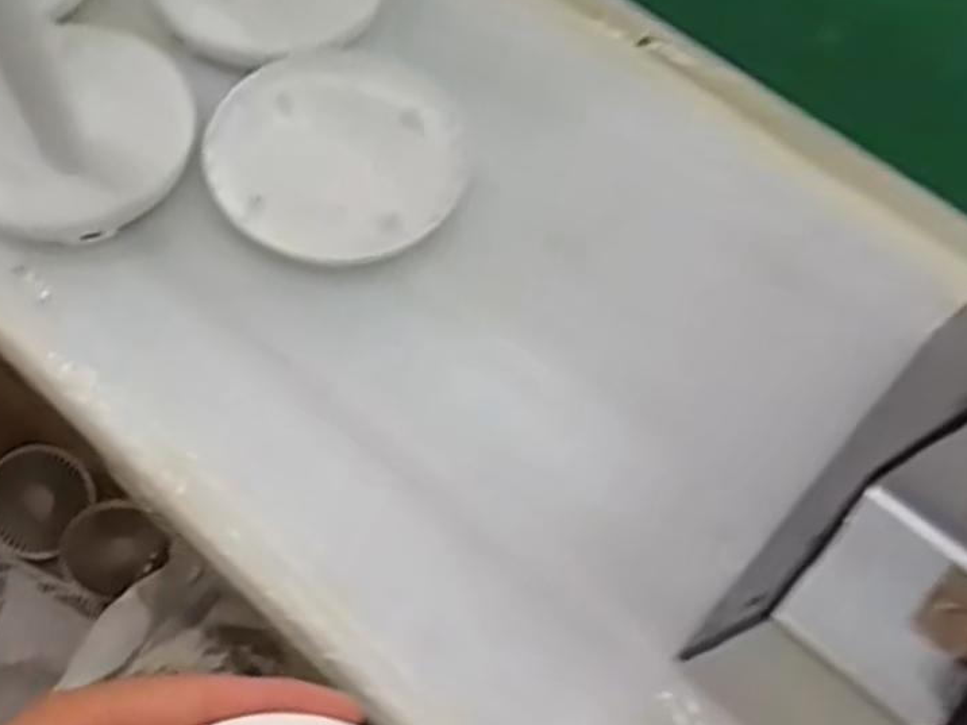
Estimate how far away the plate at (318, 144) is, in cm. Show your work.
Edge pixels: (201, 158), (466, 158)
Real span ≈ 11.5 cm
Apparent span = 466 - 201 = 265 px
Focal length ≈ 900 px
Depth = focal length · real span / apparent span = 900 · 11.5 / 265 = 39.1 cm
